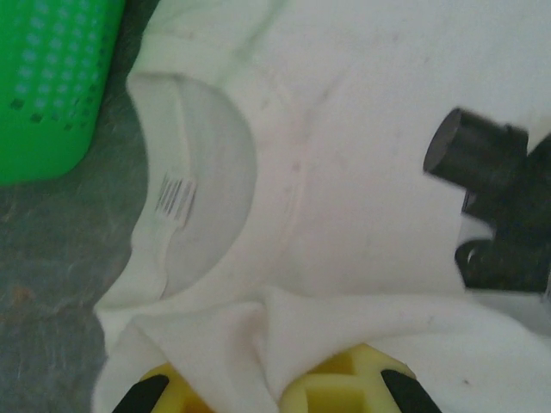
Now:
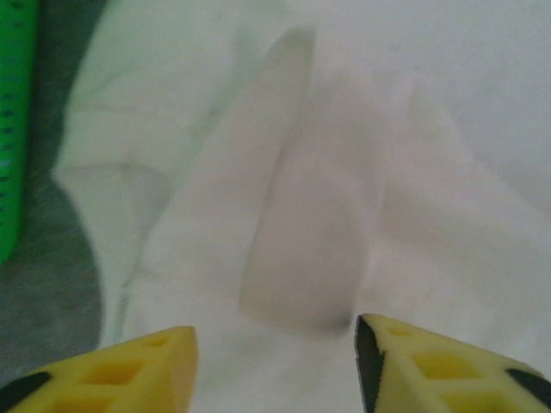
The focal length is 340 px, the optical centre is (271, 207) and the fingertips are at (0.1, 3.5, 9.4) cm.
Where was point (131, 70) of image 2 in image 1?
[194, 6]
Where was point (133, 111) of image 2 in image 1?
[193, 35]
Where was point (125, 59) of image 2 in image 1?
[190, 1]
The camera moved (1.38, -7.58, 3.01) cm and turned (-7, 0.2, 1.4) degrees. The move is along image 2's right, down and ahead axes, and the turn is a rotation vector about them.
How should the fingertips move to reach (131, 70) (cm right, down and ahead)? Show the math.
Same point in image 1: (194, 6)
Lens distortion: small
Without the rotation = (194, 6) rotated by (7, -0.2, -1.4) degrees = (180, -53)
Shift in y = -53 - 70 = -123 px
Pixels from centre = -53 - 207 = -260 px
Depth = (focal length * move down - pixels from centre * move ahead) / shift = (340 * (-7.58) - (-260) * 3.01) / (-123) = (-2577.2 - (-782.6)) / (-123) = -1794.6 / (-123) = 14.6 cm
Right of the camera = (x - centre x) * depth / focal length = (131 - 271) * 14.6 / 340 = -6.0 cm
Down from the camera = (y - centre y) * depth / focal length = (70 - 207) * 14.6 / 340 = -5.9 cm
Offset = (right, down, depth) - fingertips = (-6.0, -5.9, 14.6) - (0.1, 3.5, 9.4) = (-6.1, -9.4, 5.2) cm
Between the fingers? no
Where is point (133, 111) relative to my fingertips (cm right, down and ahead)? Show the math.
Same point in image 1: (193, 35)
Lens distortion: small
Without the rotation = (193, 35) rotated by (7, -0.2, -1.4) degrees = (181, -19)
Shift in y = -19 - 111 = -130 px
Pixels from centre = -19 - 207 = -226 px
Depth = (focal length * move down - pixels from centre * move ahead) / shift = (340 * (-7.58) - (-226) * 3.01) / (-130) = (-2577.2 - (-680.26)) / (-130) = -1896.94 / (-130) = 14.6 cm
Right of the camera = (x - centre x) * depth / focal length = (133 - 271) * 14.6 / 340 = -5.9 cm
Down from the camera = (y - centre y) * depth / focal length = (111 - 207) * 14.6 / 340 = -4.1 cm
Offset = (right, down, depth) - fingertips = (-5.9, -4.1, 14.6) - (0.1, 3.5, 9.4) = (-6.0, -7.6, 5.2) cm
Between the fingers? no
